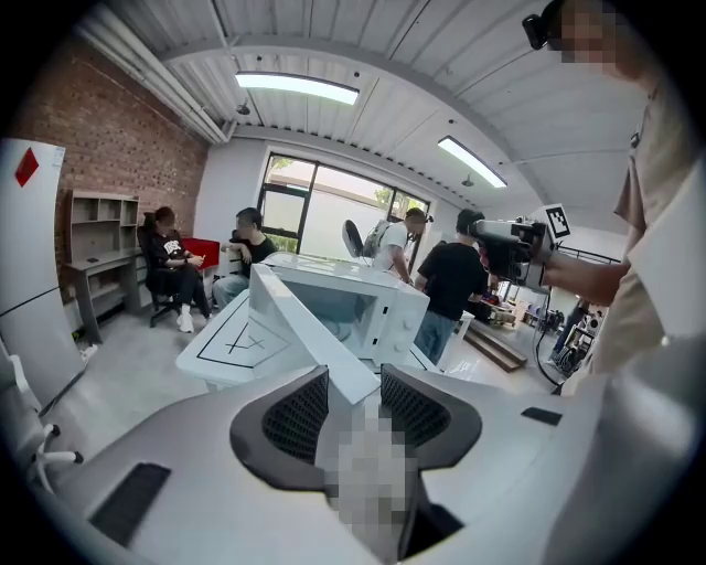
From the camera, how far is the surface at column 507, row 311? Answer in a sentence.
I'd say 3.23 meters.
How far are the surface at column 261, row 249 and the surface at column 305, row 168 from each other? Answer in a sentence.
My estimate is 2.38 meters.
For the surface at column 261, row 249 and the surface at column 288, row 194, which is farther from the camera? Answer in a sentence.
The surface at column 288, row 194 is deeper.
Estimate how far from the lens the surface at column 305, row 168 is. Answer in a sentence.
It's 2.85 meters away.
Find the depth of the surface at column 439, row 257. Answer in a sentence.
It's roughly 1.14 meters from the lens.
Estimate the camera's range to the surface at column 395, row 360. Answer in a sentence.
The depth is 0.49 meters.
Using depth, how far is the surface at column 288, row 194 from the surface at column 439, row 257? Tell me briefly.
3.08 meters or so.
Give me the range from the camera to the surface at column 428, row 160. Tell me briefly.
Roughly 2.41 meters from the viewpoint.
